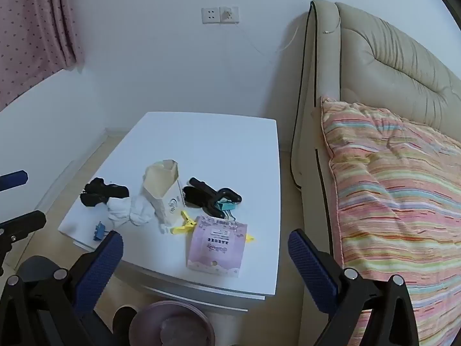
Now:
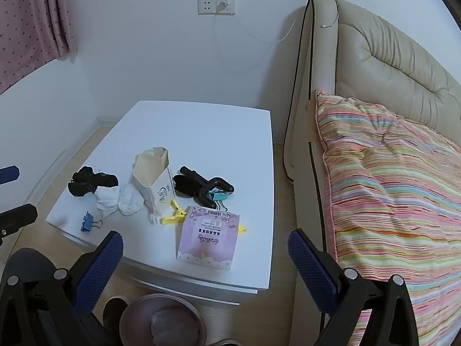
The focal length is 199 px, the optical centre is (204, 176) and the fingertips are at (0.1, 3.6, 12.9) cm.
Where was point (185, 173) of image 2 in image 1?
[194, 184]
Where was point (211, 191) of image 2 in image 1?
[220, 201]
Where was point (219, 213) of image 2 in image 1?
[227, 223]
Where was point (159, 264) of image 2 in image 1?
[168, 272]
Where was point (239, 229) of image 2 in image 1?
[246, 238]
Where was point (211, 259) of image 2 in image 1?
[220, 267]
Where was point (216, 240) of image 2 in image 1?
[224, 248]
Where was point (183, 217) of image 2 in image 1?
[193, 227]
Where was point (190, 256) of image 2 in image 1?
[200, 265]
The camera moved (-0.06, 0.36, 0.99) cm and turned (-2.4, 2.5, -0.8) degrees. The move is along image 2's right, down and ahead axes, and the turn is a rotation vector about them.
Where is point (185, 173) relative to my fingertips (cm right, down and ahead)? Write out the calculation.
Match in image 1: (194, 184)
Lens distortion: small
Corrected for the turn = (194, 184) rotated by (2.4, -2.5, 0.8) degrees = (185, 175)
Shift in y = 175 − 173 = 2 px, too small to triangulate
Depth by eye ≈ 29.3 cm
Right of the camera = (x − centre x) × depth ÷ focal length = (185 − 204) × 29.3 ÷ 199 = -2.8 cm
Down from the camera = (y − centre y) × depth ÷ focal length = (173 − 176) × 29.3 ÷ 199 = -0.4 cm
Offset = (right, down, depth) − fingertips = (-2.8, -0.4, 29.3) − (0.1, 3.6, 12.9) = (-2.9, -4.0, 16.4) cm
If I closed now, would that point be between the fingertips? no
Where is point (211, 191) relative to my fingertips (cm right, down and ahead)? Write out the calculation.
Match in image 1: (220, 201)
Lens distortion: small
Corrected for the turn = (220, 201) rotated by (2.4, -2.5, 0.8) degrees = (211, 193)
Shift in y = 193 − 191 = 2 px, too small to triangulate
Depth by eye ≈ 27.0 cm
Right of the camera = (x − centre x) × depth ÷ focal length = (211 − 204) × 27.0 ÷ 199 = 0.9 cm
Down from the camera = (y − centre y) × depth ÷ focal length = (191 − 176) × 27.0 ÷ 199 = 2.0 cm
Offset = (right, down, depth) − fingertips = (0.9, 2.0, 27.0) − (0.1, 3.6, 12.9) = (0.8, -1.6, 14.1) cm
If I closed now, would that point be between the fingertips? no
